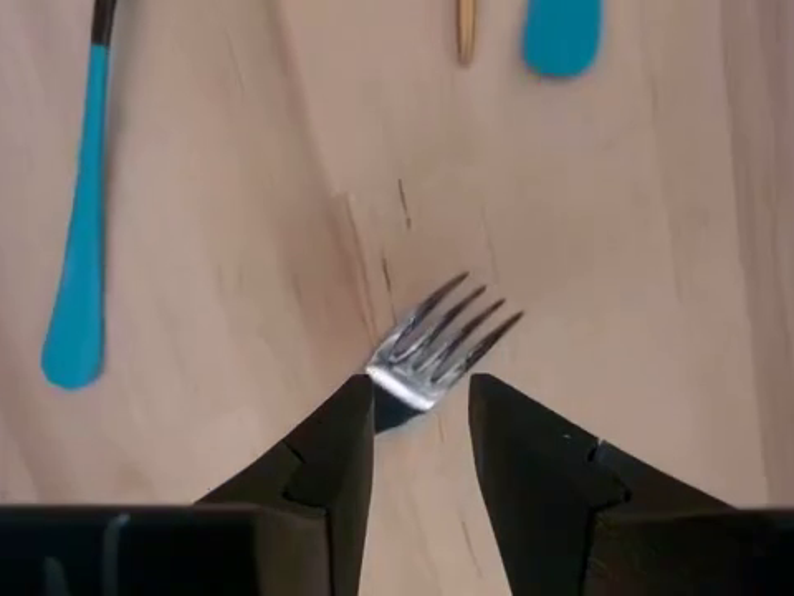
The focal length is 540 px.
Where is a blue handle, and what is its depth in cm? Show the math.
Pixel: (71, 358)
Endpoints: (68, 388), (106, 46)
Size in pixels = sqrt((106 - 68)**2 + (388 - 46)**2) = 344 px
Physical size ~ 11.2 cm
Distance = focal length * physical size / size in pixels = 540 * 11.2 / 344 = 17.6 cm
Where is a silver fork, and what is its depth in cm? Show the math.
Pixel: (420, 363)
Endpoints: (401, 322), (458, 380)
Size in pixels = sqrt((458 - 401)**2 + (380 - 322)**2) = 81 px
Physical size ~ 2.5 cm
Distance = focal length * physical size / size in pixels = 540 * 2.5 / 81 = 16.7 cm
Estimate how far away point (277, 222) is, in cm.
16.4
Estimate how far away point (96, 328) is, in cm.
17.8
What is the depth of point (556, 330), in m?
0.162
